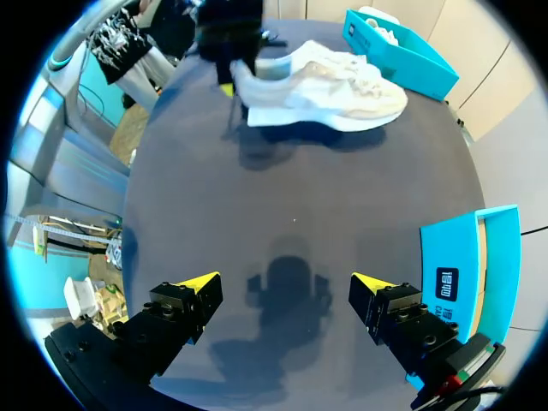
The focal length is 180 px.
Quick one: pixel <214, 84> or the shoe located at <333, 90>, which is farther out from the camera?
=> pixel <214, 84>
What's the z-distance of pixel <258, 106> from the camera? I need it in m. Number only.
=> 0.243
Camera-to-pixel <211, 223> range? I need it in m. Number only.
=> 0.290
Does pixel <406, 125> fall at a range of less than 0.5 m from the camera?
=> Yes
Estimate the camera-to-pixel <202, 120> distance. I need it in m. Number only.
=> 0.341
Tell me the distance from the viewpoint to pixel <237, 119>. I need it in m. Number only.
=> 0.337
